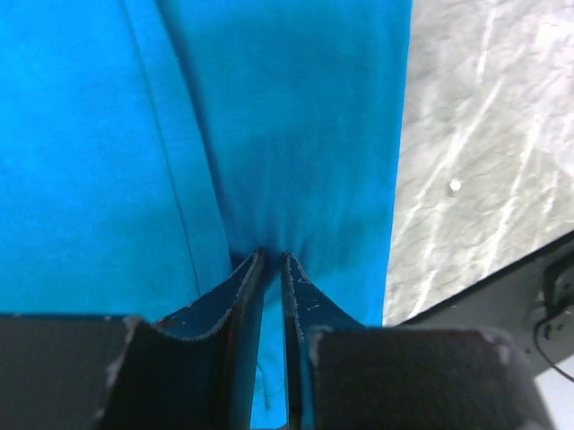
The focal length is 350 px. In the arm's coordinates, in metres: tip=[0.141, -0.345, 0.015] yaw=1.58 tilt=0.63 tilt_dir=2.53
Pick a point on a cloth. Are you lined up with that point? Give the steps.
Cloth: at (180, 136)
Where the gripper would land if it went straight down: (270, 257)
Offset right in the image ≈ -0.033 m
Offset up in the image ≈ 0.052 m
Image right, in the arm's axes = (cos(yaw), sin(yaw)) = (cos(1.58), sin(1.58)) = (-0.009, 1.000)
Image up, in the arm's axes = (-sin(yaw), cos(yaw)) = (-1.000, -0.009)
Move = offset right * image right + offset up * image up = -0.033 * (-0.009, 1.000) + 0.052 * (-1.000, -0.009) = (-0.052, -0.033) m
Goal = tip + move = (0.141, -0.345) + (-0.052, -0.033) = (0.089, -0.378) m
Length of the move = sqrt((-0.052)^2 + (-0.033)^2) = 0.062 m
Lined up (within 0.02 m)? 0.062 >= 0.02, so no
